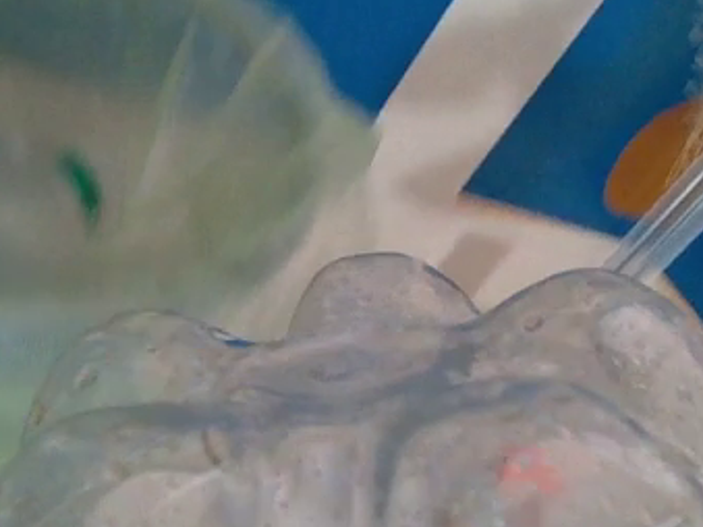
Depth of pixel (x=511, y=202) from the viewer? Estimated at 77.5cm.
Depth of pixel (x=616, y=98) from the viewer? Estimated at 72.6cm.
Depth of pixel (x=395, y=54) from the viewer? Estimated at 61.0cm.
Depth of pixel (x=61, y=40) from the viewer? Estimated at 35.4cm.
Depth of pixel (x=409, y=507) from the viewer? Estimated at 6.6cm.
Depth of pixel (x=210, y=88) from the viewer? Estimated at 32.4cm.
